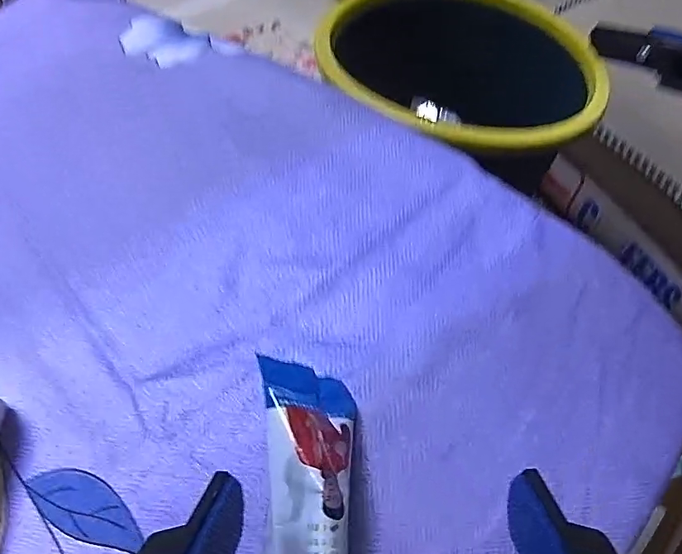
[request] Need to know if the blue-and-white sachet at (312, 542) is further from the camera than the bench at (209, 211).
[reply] no
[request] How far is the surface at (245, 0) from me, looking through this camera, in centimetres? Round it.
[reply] 131 centimetres
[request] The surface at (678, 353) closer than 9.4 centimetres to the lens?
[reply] no
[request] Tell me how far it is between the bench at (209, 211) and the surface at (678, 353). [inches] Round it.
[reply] 8 inches
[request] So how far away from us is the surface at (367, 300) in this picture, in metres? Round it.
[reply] 0.20 metres
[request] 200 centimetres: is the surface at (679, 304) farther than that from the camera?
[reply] no
